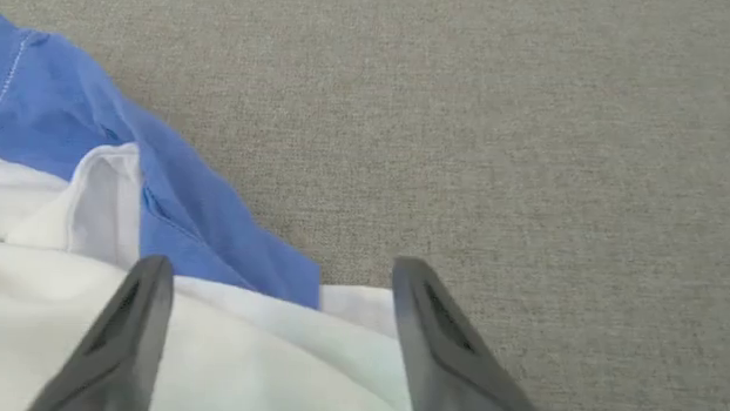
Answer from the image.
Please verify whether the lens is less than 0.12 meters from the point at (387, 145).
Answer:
No
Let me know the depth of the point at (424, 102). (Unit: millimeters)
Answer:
244 millimeters
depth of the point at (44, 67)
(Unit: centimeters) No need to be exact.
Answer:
21 centimeters
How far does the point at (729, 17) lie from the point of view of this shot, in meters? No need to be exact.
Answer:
0.30 meters
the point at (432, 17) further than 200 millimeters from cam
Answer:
Yes
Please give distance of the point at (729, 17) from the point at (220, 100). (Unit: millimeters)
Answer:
240 millimeters
